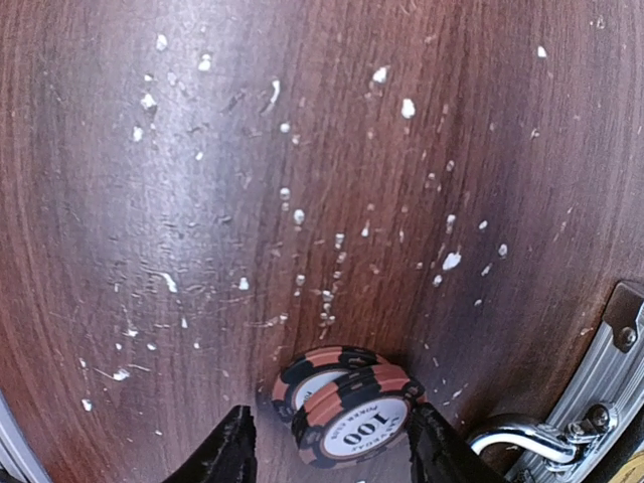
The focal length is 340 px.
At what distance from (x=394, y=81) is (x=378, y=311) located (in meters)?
0.058

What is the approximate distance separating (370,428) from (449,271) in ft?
0.157

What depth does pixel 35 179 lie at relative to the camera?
75mm

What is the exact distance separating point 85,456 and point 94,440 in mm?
25

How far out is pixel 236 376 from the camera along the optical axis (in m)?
0.096

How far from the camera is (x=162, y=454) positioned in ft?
0.365

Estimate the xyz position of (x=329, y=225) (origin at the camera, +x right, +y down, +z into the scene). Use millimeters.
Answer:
(1, -3, 82)

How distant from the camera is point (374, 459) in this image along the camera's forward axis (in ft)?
0.363

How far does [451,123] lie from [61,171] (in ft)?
0.344

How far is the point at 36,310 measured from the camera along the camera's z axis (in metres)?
0.090

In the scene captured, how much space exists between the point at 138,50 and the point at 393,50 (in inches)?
2.44

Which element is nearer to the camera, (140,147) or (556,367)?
(140,147)

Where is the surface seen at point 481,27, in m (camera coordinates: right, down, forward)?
(0.038, -0.052, 0.066)

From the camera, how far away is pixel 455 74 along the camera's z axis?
70mm

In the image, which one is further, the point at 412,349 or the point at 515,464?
the point at 515,464

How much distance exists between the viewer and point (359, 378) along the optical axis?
82 mm

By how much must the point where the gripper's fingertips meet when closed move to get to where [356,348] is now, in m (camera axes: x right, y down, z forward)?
(0.007, -0.024, 0.001)

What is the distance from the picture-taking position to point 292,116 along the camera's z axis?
0.074 m

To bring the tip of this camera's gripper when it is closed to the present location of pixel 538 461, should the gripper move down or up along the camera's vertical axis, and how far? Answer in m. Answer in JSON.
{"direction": "down", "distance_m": 0.037}

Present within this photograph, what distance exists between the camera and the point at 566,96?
0.233ft

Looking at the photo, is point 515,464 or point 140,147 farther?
point 515,464

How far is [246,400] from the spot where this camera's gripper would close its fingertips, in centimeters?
2.9

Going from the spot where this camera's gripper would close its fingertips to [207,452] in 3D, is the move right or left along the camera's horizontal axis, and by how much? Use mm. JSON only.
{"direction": "left", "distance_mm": 29}

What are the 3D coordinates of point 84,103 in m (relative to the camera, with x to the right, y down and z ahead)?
(-0.065, -0.036, 0.070)

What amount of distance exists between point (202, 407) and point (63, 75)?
0.111 meters
